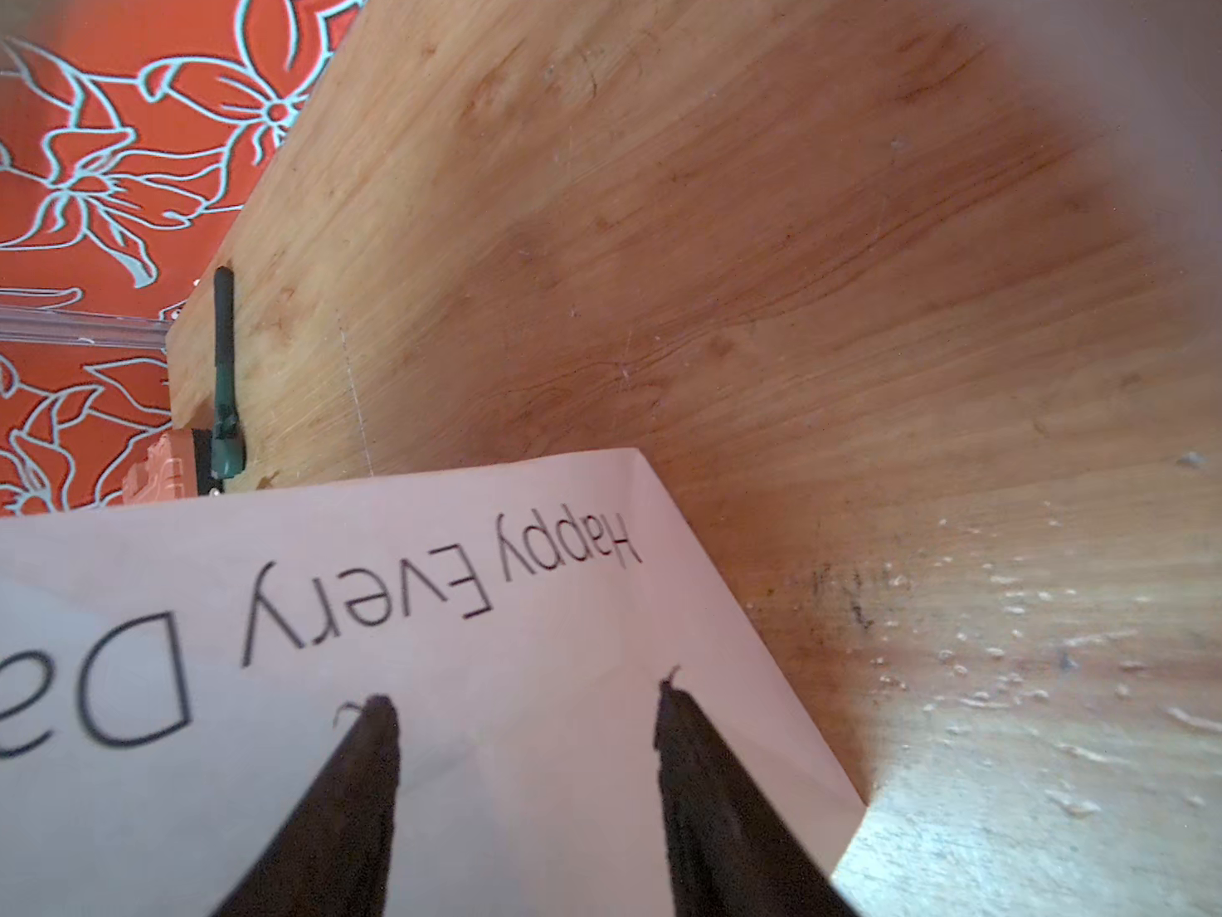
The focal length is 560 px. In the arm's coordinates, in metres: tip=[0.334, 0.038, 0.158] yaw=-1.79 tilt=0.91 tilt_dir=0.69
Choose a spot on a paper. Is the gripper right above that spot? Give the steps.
Paper: pixel (139, 650)
Spot straight below the gripper: (824, 579)
Offset right in the image ≈ -0.055 m
Offset up in the image ≈ 0.009 m (measured in the arm's xy plane; from this camera angle, the point appears below the landing spot)
Image right, in the arm's axes = (cos(yaw), sin(yaw)) = (cos(-1.79), sin(-1.79)) = (-0.217, -0.976)
Image up, in the arm's axes = (-sin(yaw), cos(yaw)) = (0.976, -0.217)
Move = offset right · image right + offset up · image up = -0.055 · (-0.217, -0.976) + 0.009 · (0.976, -0.217) = (0.021, 0.052) m
Goal = tip + move = (0.334, 0.038) + (0.021, 0.052) = (0.355, 0.090) m
Distance to move = √(0.021² + 0.052²) = 0.056 m
Lined up (within 0.02 m)? 0.056 ≥ 0.02, so no
